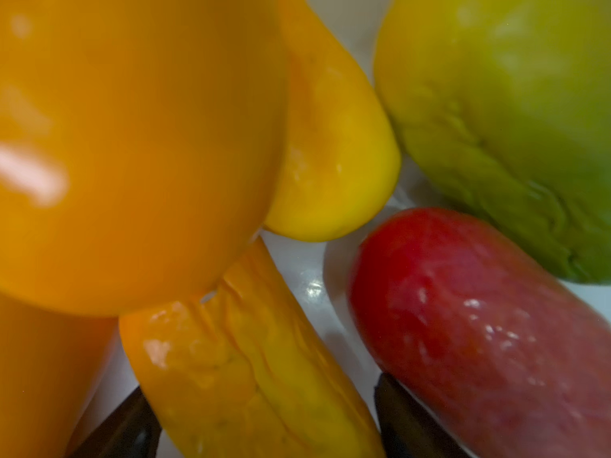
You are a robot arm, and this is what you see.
**Question:** I need to know whether the red mango @ (497, 354) is less than 20 centimetres from the hand's fingertips.
**Answer:** Yes

**Question:** Horizontal alignment with the green mango @ (538, 125) requires moving which way, left or right?
**Answer:** Right

**Question:** How much distance separates the camera from the green mango @ (538, 125) in centimeters?
**Answer:** About 5.8 centimetres

